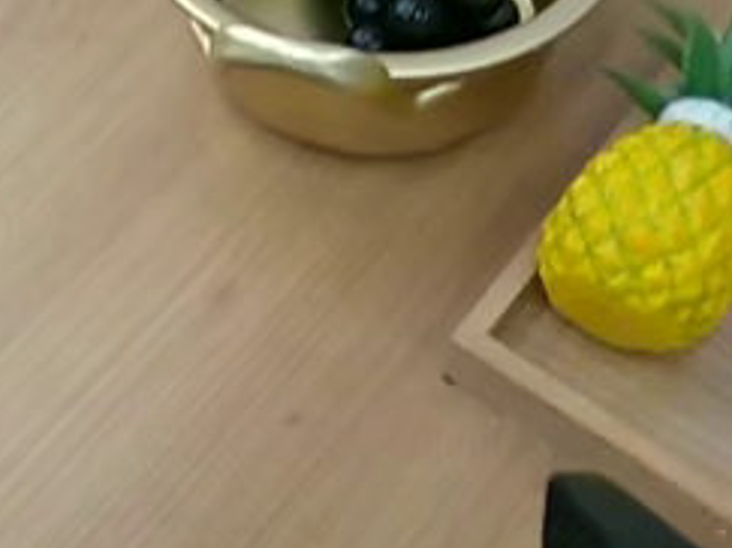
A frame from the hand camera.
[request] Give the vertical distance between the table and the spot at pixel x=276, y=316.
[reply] 0.000 metres
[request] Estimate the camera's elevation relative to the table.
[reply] 0.332 metres
